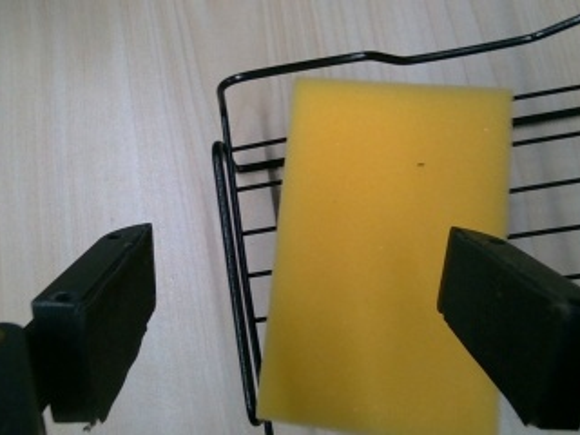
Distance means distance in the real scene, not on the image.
Query: how far is it point (243, 194) to point (176, 189)
Reply in plain English.
Result: Straight-line distance, point (243, 194) to point (176, 189): 3.5 cm.
Query: Is the yellow sponge at (388, 252) less than 24 cm away from where the picture was taken? Reply YES or NO.
Result: YES.
Query: Which is the more distant of point (180, 281) and point (352, 403)? Reply in plain English.
Result: Of the pair point (180, 281) and point (352, 403), the one farther out is point (180, 281).
Query: depth from camera for point (495, 176)
Reply in plain English.
Result: The depth of point (495, 176) is 12.9 cm.
Query: At what distance from the camera does point (176, 189) appear? Reply in plain English.
Result: The camera sees point (176, 189) at a depth of 19.7 cm.
Query: How far is point (95, 263) from where the picture was taken? Reply in plain English.
Result: From the look of it, point (95, 263) is 7.5 cm from the camera.
Query: Please determine whether point (243, 194) is closer to the camera than point (367, 347). Reply YES or NO.
Result: NO.
